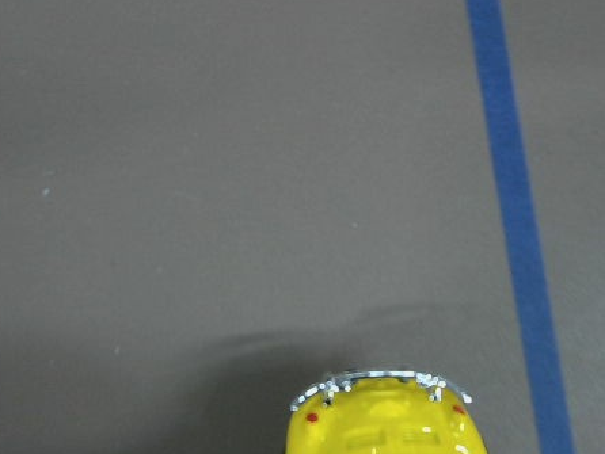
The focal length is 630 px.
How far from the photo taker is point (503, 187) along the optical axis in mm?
178

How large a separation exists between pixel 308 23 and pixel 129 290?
0.09 m

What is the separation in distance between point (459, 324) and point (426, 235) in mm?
27

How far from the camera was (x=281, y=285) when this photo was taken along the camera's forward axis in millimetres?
173

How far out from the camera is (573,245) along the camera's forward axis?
17.8 centimetres

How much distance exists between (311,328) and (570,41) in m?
0.11

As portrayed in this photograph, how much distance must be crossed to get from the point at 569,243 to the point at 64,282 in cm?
14.2

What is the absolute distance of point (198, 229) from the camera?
174 millimetres

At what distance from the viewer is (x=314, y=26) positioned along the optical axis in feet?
0.60

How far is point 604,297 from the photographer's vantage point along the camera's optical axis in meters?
0.18

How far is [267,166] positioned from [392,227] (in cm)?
3.9

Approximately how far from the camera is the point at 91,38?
17.9cm

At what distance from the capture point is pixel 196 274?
0.17 metres

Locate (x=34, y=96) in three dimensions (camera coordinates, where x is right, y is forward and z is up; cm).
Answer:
(-7.4, 17.7, 3.6)

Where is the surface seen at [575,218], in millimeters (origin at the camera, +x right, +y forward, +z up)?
(79, 179, 2)

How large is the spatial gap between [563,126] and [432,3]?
5.3 cm

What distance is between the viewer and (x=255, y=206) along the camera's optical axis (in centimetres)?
17.5

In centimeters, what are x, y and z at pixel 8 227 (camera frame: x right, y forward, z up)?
(-7.9, 17.3, 0.0)
